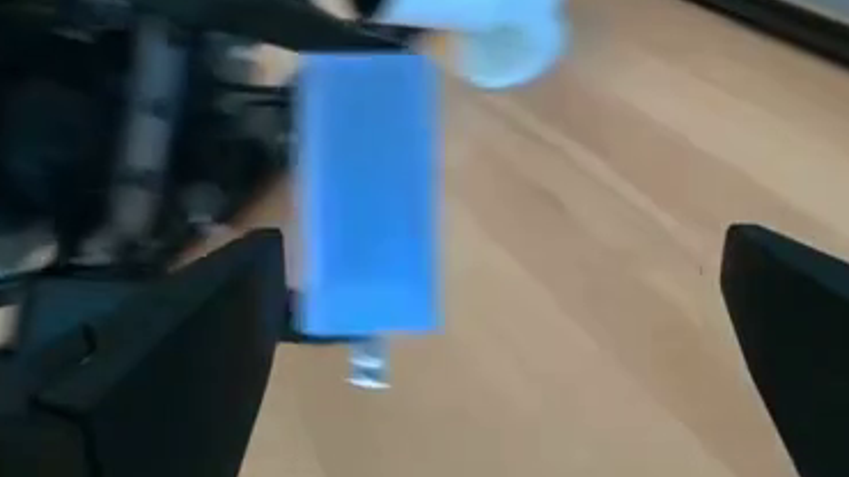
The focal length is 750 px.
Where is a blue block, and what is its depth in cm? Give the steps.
Position in the image: (365, 196)
Opposite edges: (365, 56), (365, 333)
Span in the image = 333 − 56 = 277 px
True span ≈ 5.5 cm
Distance = focal length × true span / span in the image = 750 × 5.5 / 277 = 14.9 cm
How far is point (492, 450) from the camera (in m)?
0.449
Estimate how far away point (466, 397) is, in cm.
47.7
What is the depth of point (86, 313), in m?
0.174
